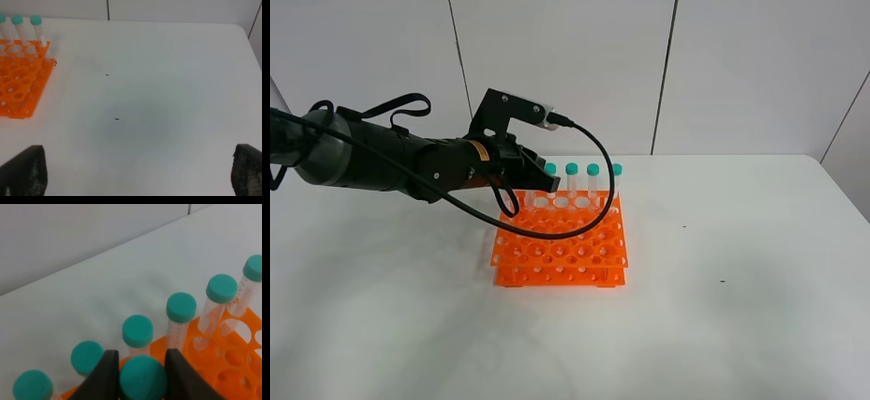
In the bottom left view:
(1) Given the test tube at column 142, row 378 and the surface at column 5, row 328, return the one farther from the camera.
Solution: the surface at column 5, row 328
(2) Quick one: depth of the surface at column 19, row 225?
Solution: 306 mm
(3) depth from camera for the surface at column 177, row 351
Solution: 117 mm
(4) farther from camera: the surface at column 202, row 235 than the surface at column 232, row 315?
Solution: yes
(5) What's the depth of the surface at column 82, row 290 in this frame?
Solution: 338 mm
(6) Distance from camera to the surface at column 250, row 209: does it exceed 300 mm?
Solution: yes
